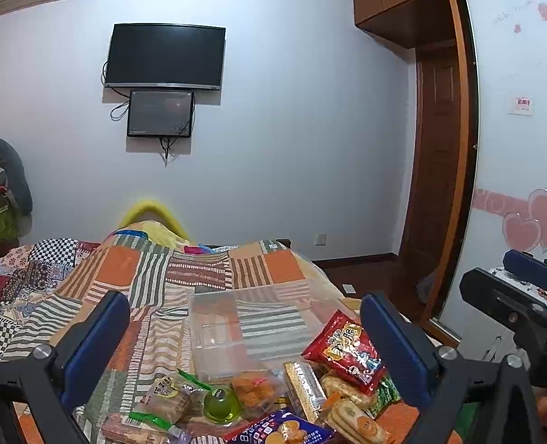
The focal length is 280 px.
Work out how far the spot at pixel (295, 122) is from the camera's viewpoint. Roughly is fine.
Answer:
Roughly 1.84 m
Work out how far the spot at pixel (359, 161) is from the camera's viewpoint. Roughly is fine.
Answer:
Roughly 2.11 m
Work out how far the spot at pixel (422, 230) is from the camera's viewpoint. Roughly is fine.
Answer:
Roughly 2.15 m
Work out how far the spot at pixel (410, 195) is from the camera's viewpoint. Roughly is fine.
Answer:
Roughly 2.29 m
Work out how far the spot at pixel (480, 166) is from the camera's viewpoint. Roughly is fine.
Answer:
Roughly 1.10 m
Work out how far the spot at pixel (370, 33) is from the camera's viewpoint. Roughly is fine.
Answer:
Roughly 1.87 m
